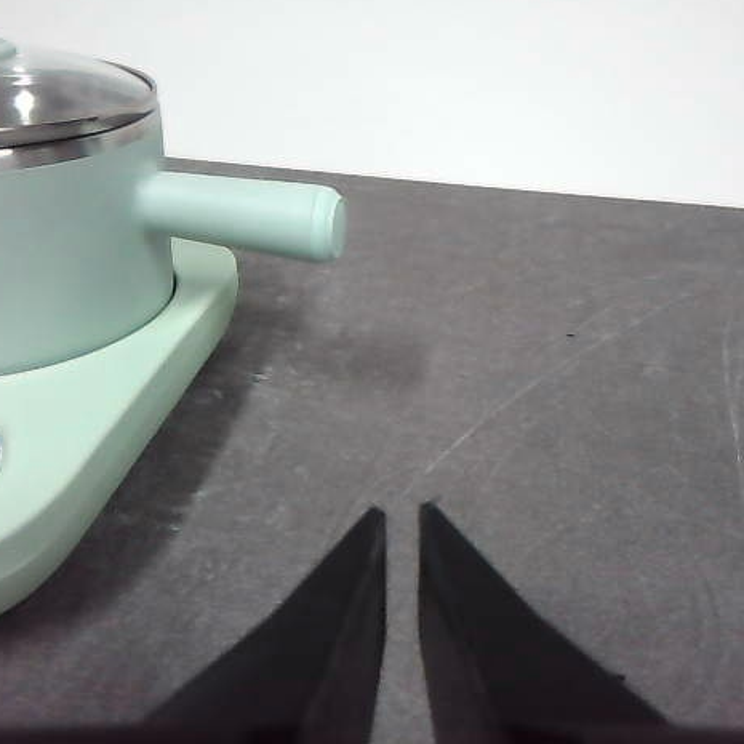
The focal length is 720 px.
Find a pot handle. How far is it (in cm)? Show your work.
Pixel: (288, 220)
Endpoints: (142, 203), (344, 226)
Span in pixels = √((344 - 142)² + (226 - 203)²) = 203 px
Actual span ≈ 8.3 cm
Distance = focal length · actual span / span in pixels = 720 · 8.3 / 203 = 29.4 cm
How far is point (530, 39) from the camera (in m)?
0.655
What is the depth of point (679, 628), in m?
0.267
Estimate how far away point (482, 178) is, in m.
0.719
